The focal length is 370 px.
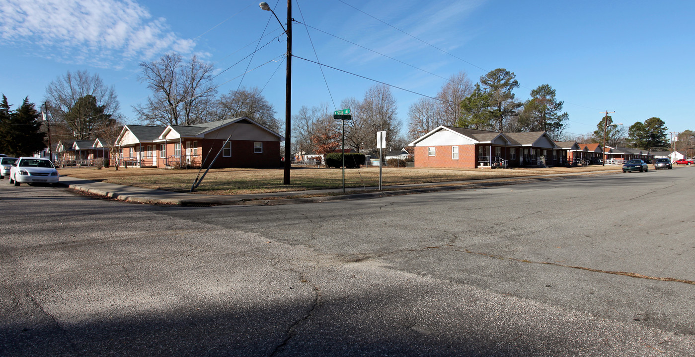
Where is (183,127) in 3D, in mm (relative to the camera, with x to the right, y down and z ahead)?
(-16178, -5010, 36125)

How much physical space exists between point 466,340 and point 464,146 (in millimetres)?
42938

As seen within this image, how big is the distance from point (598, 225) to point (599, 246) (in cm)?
230

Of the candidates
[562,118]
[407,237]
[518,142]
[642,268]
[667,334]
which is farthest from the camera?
[562,118]

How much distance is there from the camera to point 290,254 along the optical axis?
5.61m

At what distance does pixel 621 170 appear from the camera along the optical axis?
45.0 m

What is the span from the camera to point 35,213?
368 inches

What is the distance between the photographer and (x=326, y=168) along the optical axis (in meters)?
42.4

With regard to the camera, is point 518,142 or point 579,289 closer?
point 579,289

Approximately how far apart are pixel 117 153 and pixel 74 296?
46352 millimetres

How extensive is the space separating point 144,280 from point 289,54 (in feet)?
45.3

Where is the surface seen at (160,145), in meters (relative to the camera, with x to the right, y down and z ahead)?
(-20.79, -3.61, 40.75)

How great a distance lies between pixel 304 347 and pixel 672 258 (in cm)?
579

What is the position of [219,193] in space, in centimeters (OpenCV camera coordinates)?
(-506, 58, 1448)

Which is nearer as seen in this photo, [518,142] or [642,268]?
[642,268]

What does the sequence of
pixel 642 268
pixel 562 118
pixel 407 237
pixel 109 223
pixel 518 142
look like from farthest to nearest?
pixel 562 118 > pixel 518 142 > pixel 109 223 > pixel 407 237 > pixel 642 268

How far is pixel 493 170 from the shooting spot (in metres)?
38.0

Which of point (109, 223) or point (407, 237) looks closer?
point (407, 237)

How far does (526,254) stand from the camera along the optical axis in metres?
5.68

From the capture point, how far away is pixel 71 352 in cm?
280

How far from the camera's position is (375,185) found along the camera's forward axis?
60.2 feet

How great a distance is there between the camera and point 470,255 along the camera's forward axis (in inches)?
219

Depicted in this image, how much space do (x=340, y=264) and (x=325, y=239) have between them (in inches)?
63.4
